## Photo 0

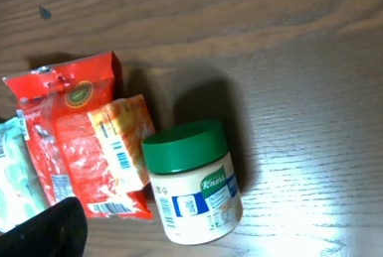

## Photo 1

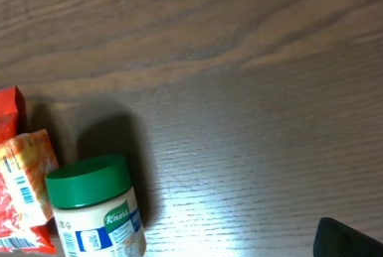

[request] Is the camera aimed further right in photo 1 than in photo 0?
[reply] Yes.
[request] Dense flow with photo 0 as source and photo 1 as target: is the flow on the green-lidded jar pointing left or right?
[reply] Left.
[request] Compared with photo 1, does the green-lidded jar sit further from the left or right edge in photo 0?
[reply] Left.
